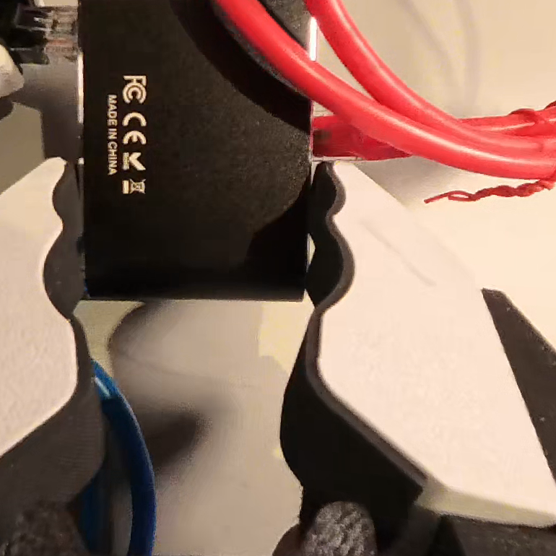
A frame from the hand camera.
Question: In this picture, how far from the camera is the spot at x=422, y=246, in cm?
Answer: 10.4

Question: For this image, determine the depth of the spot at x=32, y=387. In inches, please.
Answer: 2.9

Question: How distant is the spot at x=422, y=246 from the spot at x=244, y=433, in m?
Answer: 0.088

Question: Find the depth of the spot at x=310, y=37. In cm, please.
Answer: 12.0

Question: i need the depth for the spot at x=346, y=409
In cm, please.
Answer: 7.5

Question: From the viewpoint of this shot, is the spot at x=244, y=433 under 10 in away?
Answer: Yep.

